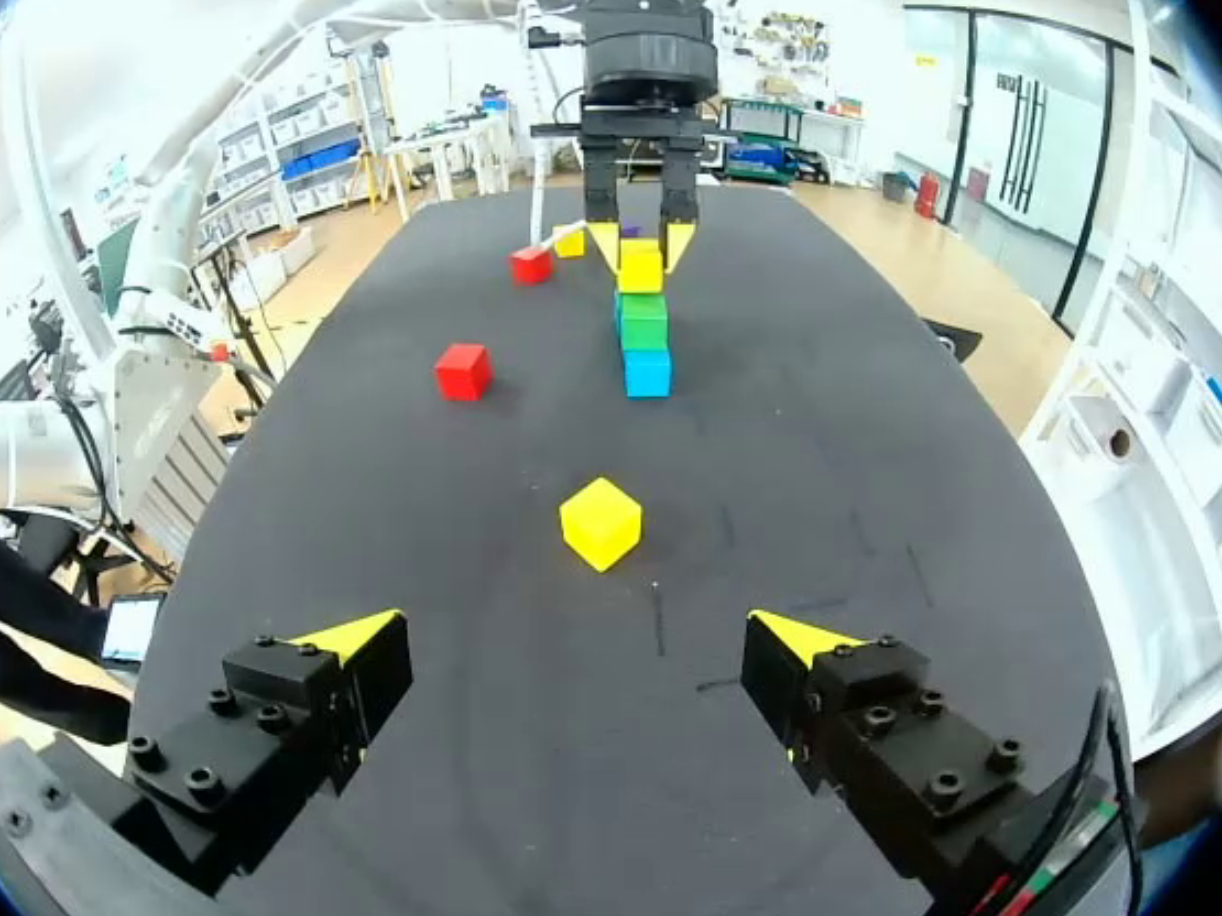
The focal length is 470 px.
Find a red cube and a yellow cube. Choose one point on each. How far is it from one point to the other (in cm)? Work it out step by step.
Red cube: at (463, 371), depth ≈ 32.0 cm
Yellow cube: at (602, 520), depth ≈ 22.4 cm
Gap in the image plane ≈ 13.4 cm
Depth gap = 32.0 - 22.4 = 9.6 cm
Total distance = √(gap in the image plane² + depth gap²) = √(13.4² + 9.6²) = 16.5 cm
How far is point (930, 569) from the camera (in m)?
0.217
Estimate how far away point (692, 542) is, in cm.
24.7
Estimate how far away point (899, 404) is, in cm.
31.1
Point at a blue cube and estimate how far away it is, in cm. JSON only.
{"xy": [646, 366], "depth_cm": 31.5}
